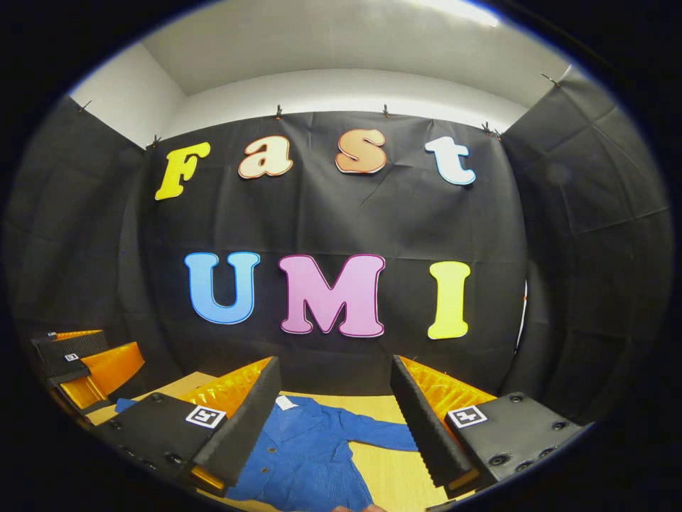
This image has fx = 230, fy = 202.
- I want the one farther from the camera, the spot at pixel 238,189 or the spot at pixel 354,409.
= spot at pixel 238,189
- I want the one farther from the camera, the spot at pixel 290,421 or the spot at pixel 474,109.
= spot at pixel 474,109
- Distance of the spot at pixel 399,326 from camera < 50 centimeters? True or false?
= false
- From this vantage point, how far off is the spot at pixel 216,267, in centimetres? Leave out the unit.
= 80.5
- Camera distance of the spot at pixel 246,223, in centimetres? Leave out the unit.
= 82.9
- Can you estimate how far the spot at pixel 474,109 is from the spot at pixel 246,223, in centimetres? Leave out the unit.
= 153.4
